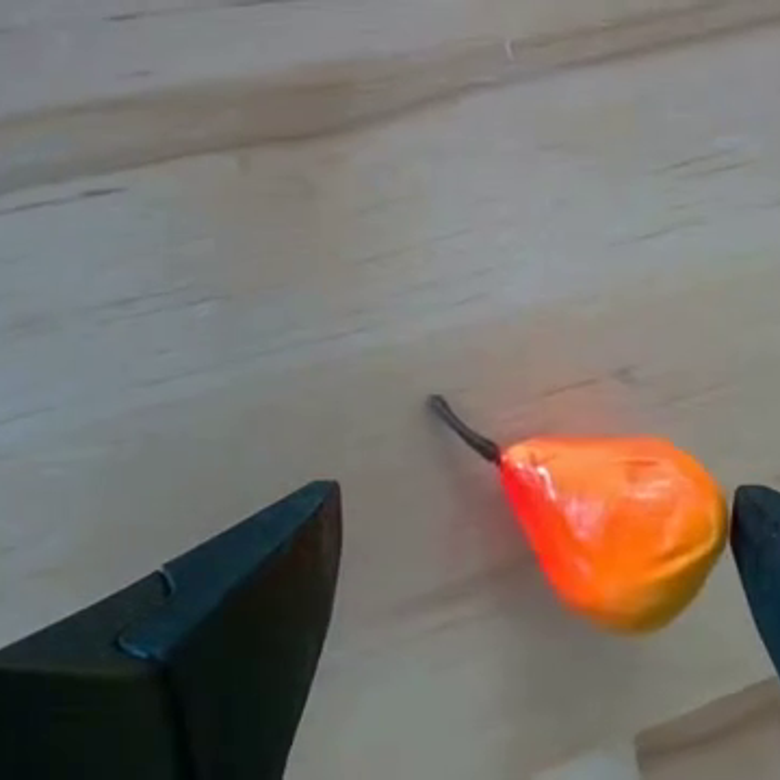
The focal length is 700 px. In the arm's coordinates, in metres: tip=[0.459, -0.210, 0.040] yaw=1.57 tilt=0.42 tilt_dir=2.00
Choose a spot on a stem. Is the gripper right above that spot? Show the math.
Stem: at (477, 443)
Where the gripper would land: (534, 517)
Gap right in the image ≈ -0.003 m
Gap up in the image ≈ 0.008 m
Image right, in the arm's axes = (cos(yaw), sin(yaw)) = (cos(1.57), sin(1.57)) = (0.001, 1.000)
Image up, in the arm's axes = (-sin(yaw), cos(yaw)) = (-1.000, 0.001)
Move = gap right × image right + gap up × image up = -0.003 × (0.001, 1.000) + 0.008 × (-1.000, 0.001) = (-0.008, -0.003) m
Target = tip + move = (0.459, -0.210) + (-0.008, -0.003) = (0.451, -0.213) m
Length of the move = √((-0.008)² + (-0.003)²) = 0.009 m
Lined up (within 0.02 m)? 0.009 < 0.02, so yes
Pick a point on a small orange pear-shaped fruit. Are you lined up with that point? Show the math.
Small orange pear-shaped fruit: at (618, 501)
Where the gripper would land: (534, 517)
Gap right in the image ≈ 0.008 m
Gap up in the image ≈ 0.004 m
Image right, in the arm's axes = (cos(yaw), sin(yaw)) = (cos(1.57), sin(1.57)) = (0.001, 1.000)
Image up, in the arm's axes = (-sin(yaw), cos(yaw)) = (-1.000, 0.001)
Move = gap right × image right + gap up × image up = 0.008 × (0.001, 1.000) + 0.004 × (-1.000, 0.001) = (-0.004, 0.008) m
Target = tip + move = (0.459, -0.210) + (-0.004, 0.008) = (0.455, -0.202) m
Length of the move = √((-0.004)² + 0.008²) = 0.009 m
Lined up (within 0.02 m)? 0.009 < 0.02, so yes
